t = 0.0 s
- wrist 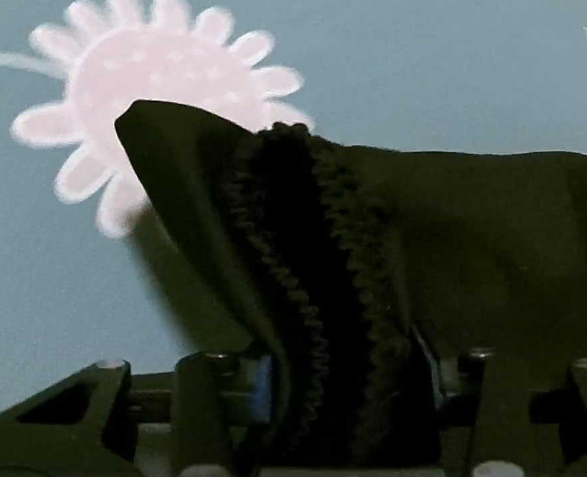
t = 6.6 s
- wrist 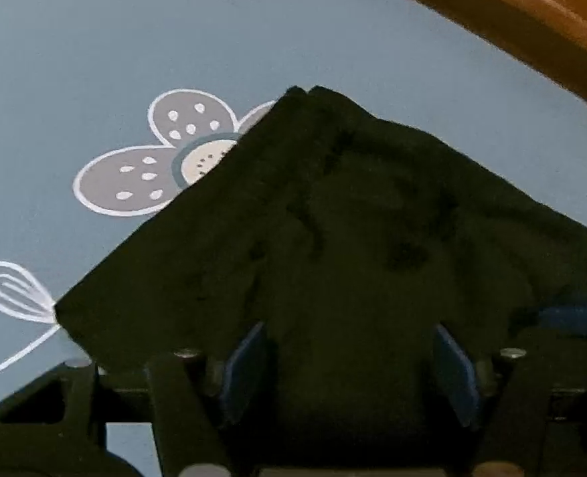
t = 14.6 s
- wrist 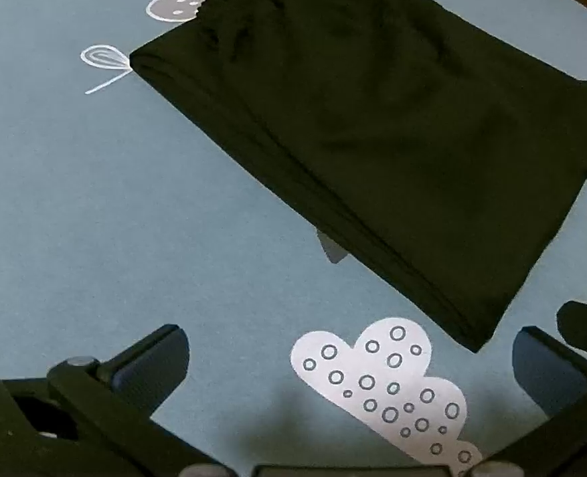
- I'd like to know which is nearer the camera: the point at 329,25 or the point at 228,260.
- The point at 228,260 is closer to the camera.
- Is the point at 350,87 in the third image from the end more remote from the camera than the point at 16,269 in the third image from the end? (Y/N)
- Y
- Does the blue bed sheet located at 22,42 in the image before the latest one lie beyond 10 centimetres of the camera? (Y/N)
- Y
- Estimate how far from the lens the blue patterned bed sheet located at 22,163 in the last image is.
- 31.3 centimetres or so.
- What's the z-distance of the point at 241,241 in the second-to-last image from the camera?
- About 18.0 centimetres.
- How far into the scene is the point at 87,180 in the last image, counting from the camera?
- About 31.0 centimetres.
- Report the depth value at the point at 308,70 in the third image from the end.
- 23.5 centimetres, roughly.
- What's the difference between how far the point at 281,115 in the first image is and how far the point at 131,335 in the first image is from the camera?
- Roughly 5.2 centimetres.
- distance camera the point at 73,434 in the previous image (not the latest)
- I'd say 6.7 centimetres.
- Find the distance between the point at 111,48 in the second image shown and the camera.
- Approximately 32.4 centimetres.
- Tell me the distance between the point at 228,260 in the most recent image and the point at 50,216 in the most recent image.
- That's roughly 12.3 centimetres.
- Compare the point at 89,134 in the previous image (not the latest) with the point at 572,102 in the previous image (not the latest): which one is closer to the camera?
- It's the point at 89,134 in the previous image (not the latest).
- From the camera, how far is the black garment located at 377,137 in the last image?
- Maybe 30.4 centimetres.
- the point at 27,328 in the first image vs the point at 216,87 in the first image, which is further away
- It's the point at 216,87 in the first image.
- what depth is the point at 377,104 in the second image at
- Its depth is about 33.3 centimetres.
